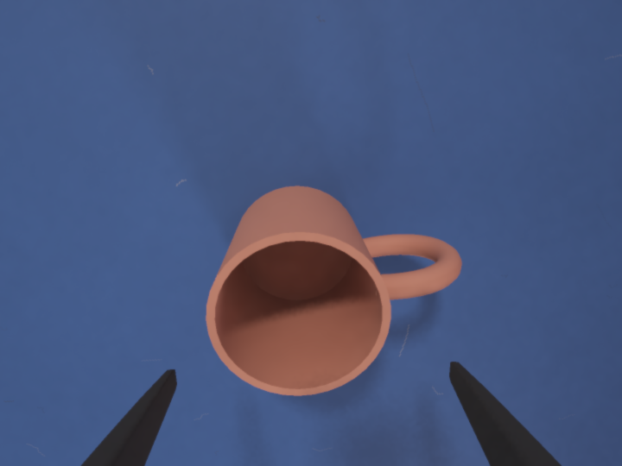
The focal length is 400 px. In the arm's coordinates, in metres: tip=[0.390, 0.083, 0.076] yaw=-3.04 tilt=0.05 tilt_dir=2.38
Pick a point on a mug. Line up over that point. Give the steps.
Mug: at (311, 292)
Where the gripper would land: (306, 285)
Error right in the picture ≈ 0.003 m
Error up in the picture ≈ -0.004 m
Picture right, in the arm's axes = (cos(yaw), sin(yaw)) = (cos(-3.04), sin(-3.04)) = (-0.995, -0.101)
Picture up, in the arm's axes = (-sin(yaw), cos(yaw)) = (0.101, -0.995)
Move = error right × picture right + error up × picture up = 0.003 × (-0.995, -0.101) + (-0.004) × (0.101, -0.995) = (-0.003, 0.004) m
Goal = tip + move = (0.390, 0.083) + (-0.003, 0.004) = (0.387, 0.087) m
Distance to move = √((-0.003)² + 0.004²) = 0.005 m
Lined up to begin with (within 0.02 m)? 0.005 < 0.02, so yes
